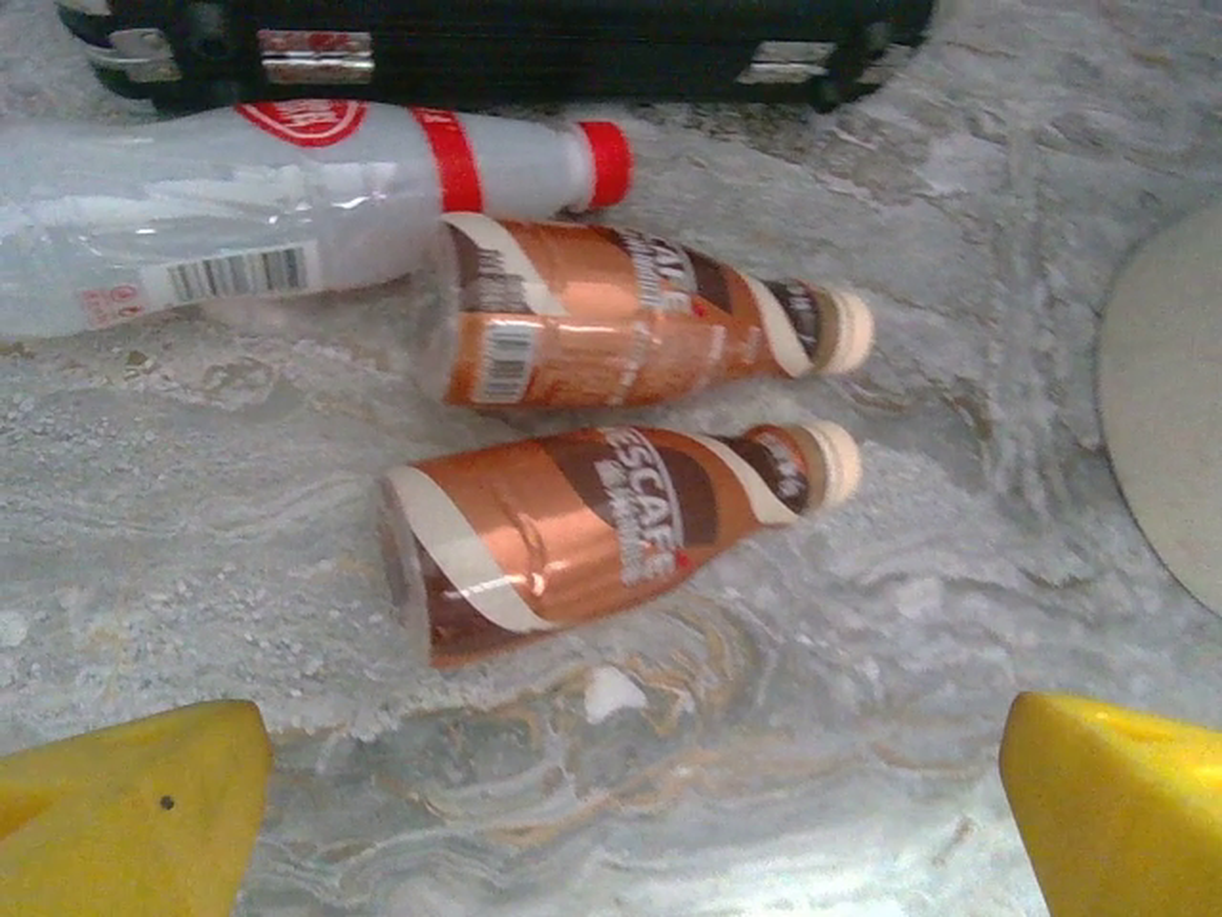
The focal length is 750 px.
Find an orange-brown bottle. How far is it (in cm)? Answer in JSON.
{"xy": [516, 543], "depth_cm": 19.3}
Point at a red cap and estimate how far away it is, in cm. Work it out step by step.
Pixel: (608, 142)
Edge pixels: (602, 122), (613, 204)
Apparent size = sqrt((613 - 602)^2 + (204 - 122)^2) = 83 px
Real size: about 2.8 cm
Distance from the camera = focal length * real size / apparent size = 750 * 2.8 / 83 = 25.3 cm
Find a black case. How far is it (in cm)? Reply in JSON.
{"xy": [180, 56], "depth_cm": 21.5}
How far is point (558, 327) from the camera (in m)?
0.211
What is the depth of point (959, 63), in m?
0.365
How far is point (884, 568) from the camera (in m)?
0.297
